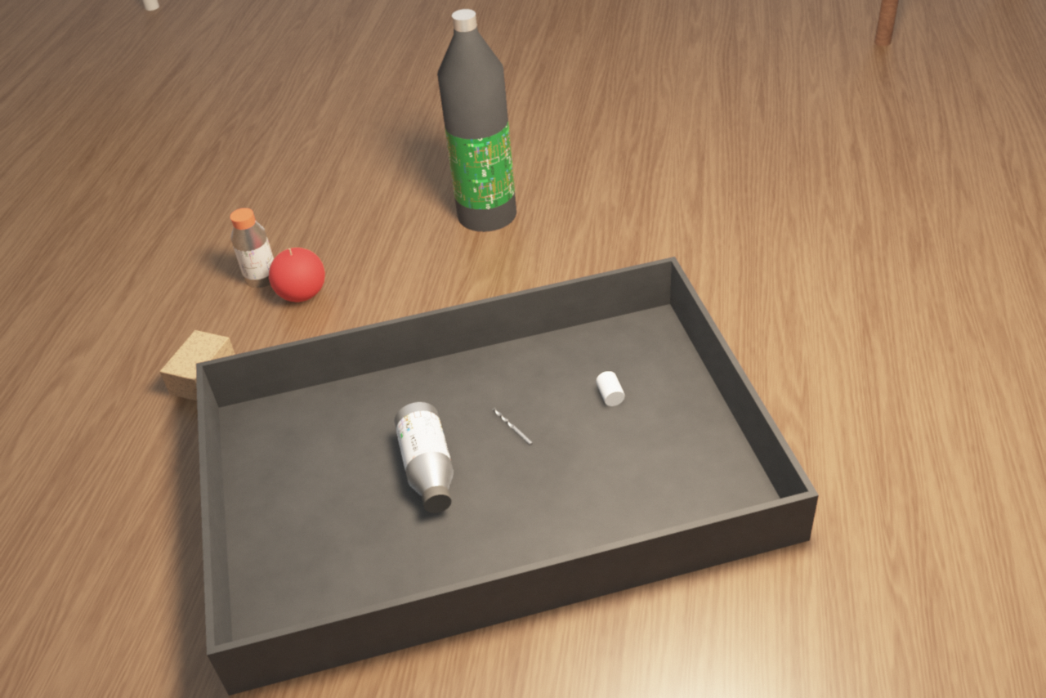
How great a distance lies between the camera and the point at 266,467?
1.198m

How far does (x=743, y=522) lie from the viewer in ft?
3.355

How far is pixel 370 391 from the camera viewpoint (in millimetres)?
1277

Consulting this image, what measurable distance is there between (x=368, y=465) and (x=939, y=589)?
2.033 feet

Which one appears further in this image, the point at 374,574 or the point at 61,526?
the point at 61,526

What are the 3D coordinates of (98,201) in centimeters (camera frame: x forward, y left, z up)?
(163.0, 66.7, 23.2)

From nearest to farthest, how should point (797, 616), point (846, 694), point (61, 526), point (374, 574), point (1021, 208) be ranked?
point (846, 694)
point (797, 616)
point (374, 574)
point (61, 526)
point (1021, 208)

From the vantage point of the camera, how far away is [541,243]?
1.472m

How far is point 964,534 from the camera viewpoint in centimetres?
106.8

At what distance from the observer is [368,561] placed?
3.584 feet

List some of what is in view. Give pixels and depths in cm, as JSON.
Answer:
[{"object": "bottle", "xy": [251, 248], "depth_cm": 139.8}]

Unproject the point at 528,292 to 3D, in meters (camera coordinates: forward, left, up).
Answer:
(1.280, -0.007, 0.070)

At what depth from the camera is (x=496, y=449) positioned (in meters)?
1.193

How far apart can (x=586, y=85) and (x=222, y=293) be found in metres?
0.730

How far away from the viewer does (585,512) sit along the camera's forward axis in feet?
3.670

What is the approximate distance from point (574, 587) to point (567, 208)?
67.0cm

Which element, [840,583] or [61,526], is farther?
[61,526]

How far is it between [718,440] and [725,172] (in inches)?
21.29
